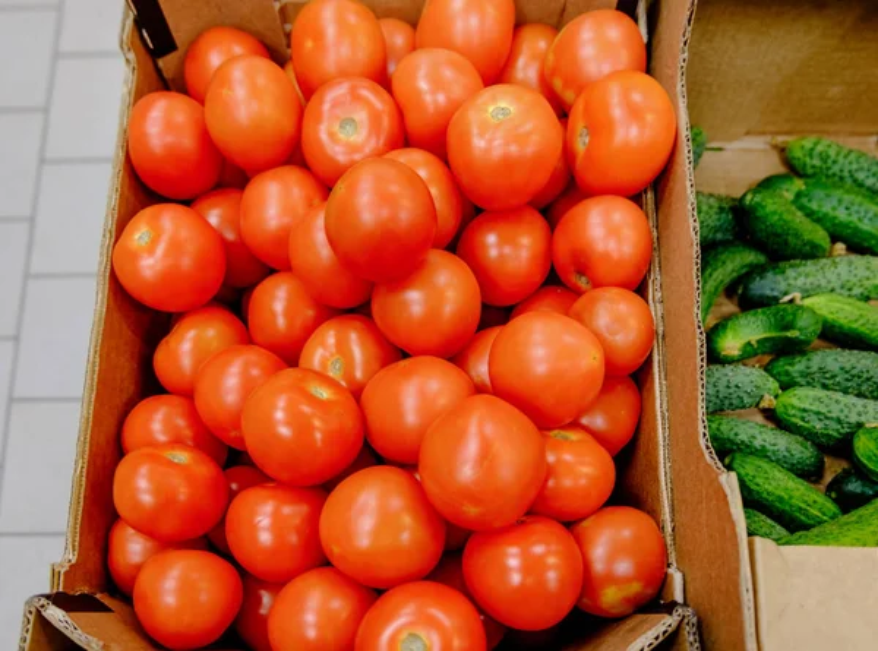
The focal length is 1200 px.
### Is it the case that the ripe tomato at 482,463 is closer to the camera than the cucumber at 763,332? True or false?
true

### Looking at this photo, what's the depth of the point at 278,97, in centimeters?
approx. 79.3 cm

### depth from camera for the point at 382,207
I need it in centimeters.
approx. 68.9 cm

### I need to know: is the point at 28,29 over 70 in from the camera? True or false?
false

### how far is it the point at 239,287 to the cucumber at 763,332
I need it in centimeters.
approx. 38.0 cm

